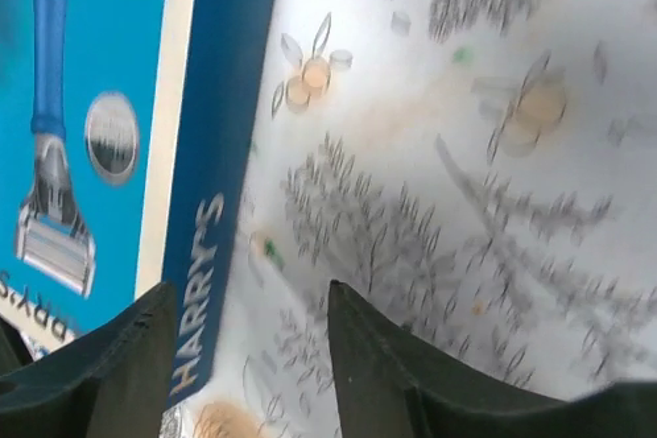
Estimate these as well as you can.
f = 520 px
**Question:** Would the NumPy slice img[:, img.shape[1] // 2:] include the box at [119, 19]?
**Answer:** no

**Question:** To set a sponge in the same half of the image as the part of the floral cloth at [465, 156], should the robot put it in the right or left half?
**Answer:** right

